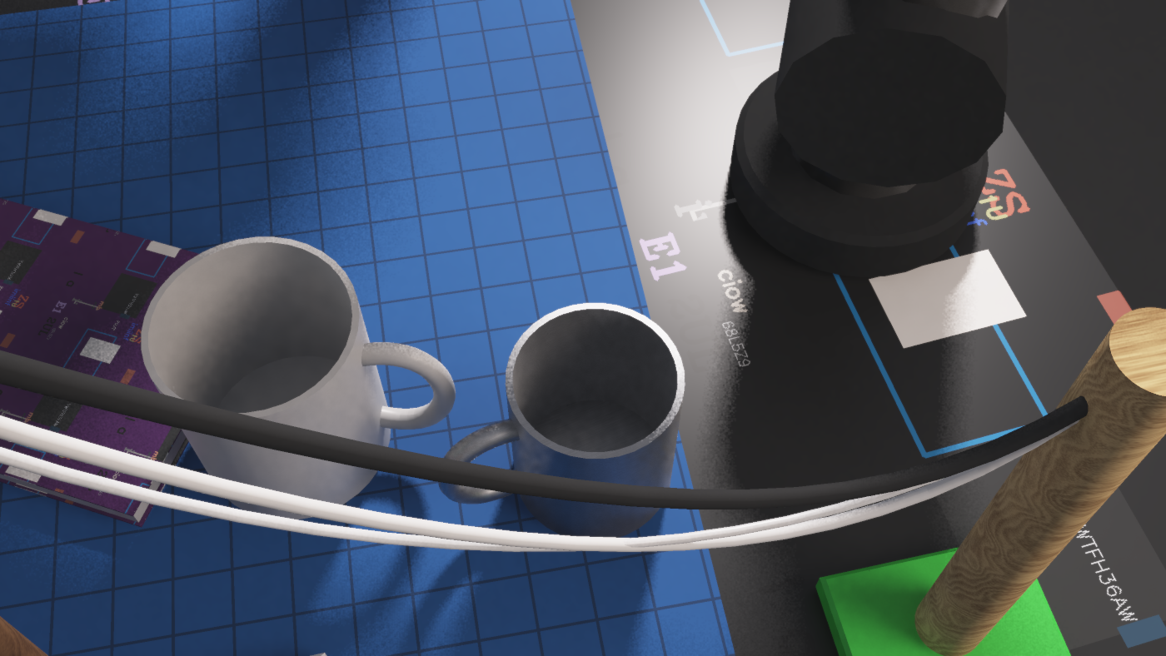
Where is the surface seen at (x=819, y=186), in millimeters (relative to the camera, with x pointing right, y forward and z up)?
(122, 633, 74)

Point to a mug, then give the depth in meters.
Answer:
[586, 406], 0.598 meters

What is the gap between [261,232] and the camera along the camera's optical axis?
659mm

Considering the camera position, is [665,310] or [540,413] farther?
[665,310]

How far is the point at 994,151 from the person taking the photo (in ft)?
2.27

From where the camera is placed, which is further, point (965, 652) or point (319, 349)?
point (319, 349)

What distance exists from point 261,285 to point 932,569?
1.077ft

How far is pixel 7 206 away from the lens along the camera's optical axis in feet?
2.13

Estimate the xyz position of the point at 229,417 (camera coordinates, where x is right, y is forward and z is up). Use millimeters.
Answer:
(-74, 255, -19)

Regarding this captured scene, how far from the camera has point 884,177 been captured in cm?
58.8

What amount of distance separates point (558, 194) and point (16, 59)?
0.34 metres

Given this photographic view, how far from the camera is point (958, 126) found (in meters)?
0.55

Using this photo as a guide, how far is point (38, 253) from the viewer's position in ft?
2.08

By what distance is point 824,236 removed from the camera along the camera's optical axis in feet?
2.03

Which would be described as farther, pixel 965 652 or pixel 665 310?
pixel 665 310

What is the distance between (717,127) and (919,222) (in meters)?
0.14

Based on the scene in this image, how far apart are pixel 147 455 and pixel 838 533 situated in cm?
32.5

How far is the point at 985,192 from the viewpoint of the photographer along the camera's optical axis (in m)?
0.68
